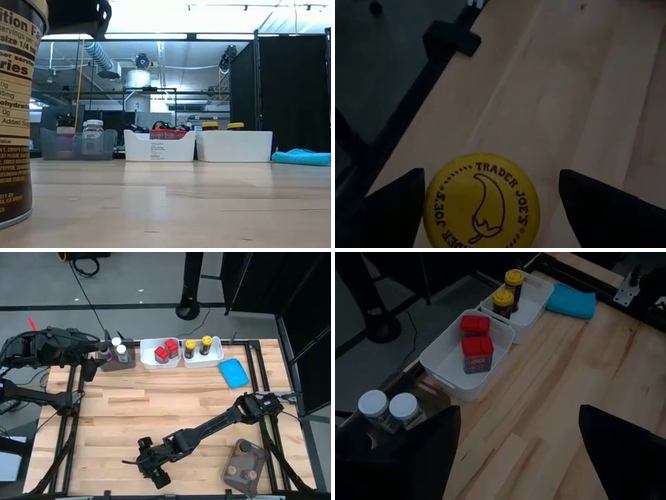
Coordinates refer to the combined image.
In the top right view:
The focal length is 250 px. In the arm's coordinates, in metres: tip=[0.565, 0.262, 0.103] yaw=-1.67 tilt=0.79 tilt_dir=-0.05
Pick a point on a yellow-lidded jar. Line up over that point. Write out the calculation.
Yellow-lidded jar: at (481, 209)
Going straight down, the gripper lands at: (497, 178)
Offset right in the image: about -0.006 m
Offset up in the image: about -0.016 m
Image right, in the arm's axes = (cos(yaw), sin(yaw)) = (cos(-1.67), sin(-1.67)) = (-0.099, -0.995)
Image up, in the arm's axes = (-sin(yaw), cos(yaw)) = (0.995, -0.099)
Move = offset right * image right + offset up * image up = -0.006 * (-0.099, -0.995) + (-0.016) * (0.995, -0.099) = (-0.015, 0.008) m
Goal = tip + move = (0.565, 0.262) + (-0.015, 0.008) = (0.550, 0.270) m
Length of the move = sqrt((-0.015)^2 + 0.008^2) = 0.017 m
Lined up already (within 0.02 m)? 0.017 < 0.02, so yes
